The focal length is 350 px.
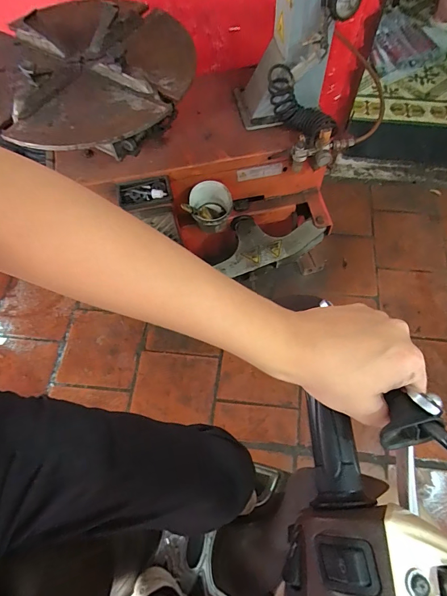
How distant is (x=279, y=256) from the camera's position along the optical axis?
1.061 meters

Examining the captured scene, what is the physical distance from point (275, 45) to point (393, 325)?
3.153 ft

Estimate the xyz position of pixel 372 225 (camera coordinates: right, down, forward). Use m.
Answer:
(0.661, -0.319, 1.506)

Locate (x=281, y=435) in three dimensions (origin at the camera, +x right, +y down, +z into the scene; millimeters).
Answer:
(203, 479, 1191)

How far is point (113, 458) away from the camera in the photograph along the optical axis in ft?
1.338

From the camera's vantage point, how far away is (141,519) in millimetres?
401

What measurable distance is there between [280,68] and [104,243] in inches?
36.23

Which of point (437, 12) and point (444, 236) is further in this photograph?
point (437, 12)

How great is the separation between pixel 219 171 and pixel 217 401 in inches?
30.47

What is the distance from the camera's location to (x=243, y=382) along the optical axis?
4.164ft

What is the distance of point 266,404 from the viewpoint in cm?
123.9

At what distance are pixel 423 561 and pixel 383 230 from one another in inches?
59.26

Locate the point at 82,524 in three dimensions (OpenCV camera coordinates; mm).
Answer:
(-163, 262, 406)

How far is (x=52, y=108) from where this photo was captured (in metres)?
0.810

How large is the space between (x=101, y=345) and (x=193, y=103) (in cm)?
91.2

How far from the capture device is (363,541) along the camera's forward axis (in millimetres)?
196

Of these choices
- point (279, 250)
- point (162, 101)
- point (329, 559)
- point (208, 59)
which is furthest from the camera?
point (208, 59)

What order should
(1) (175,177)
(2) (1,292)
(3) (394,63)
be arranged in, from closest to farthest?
(1) (175,177)
(2) (1,292)
(3) (394,63)

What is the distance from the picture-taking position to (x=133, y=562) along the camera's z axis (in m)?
0.716

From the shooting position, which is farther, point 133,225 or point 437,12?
point 437,12

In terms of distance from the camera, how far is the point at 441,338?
4.305 ft

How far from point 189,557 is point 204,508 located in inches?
21.66

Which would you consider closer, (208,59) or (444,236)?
(208,59)
